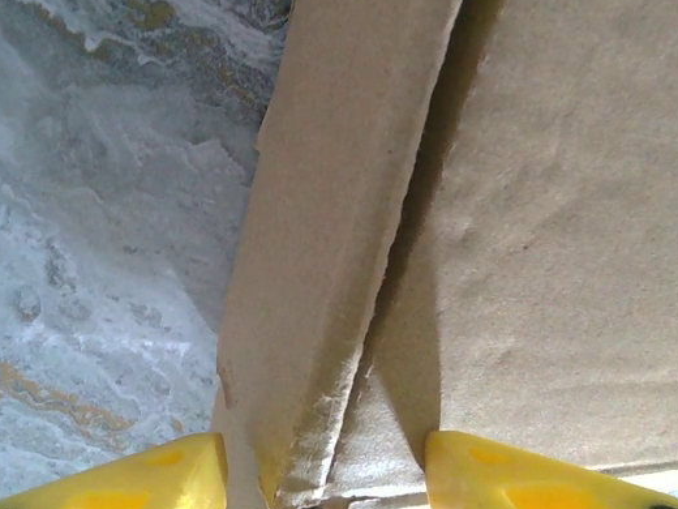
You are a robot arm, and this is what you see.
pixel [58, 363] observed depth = 108 mm
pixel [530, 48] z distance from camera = 68 mm
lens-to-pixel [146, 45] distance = 92 mm
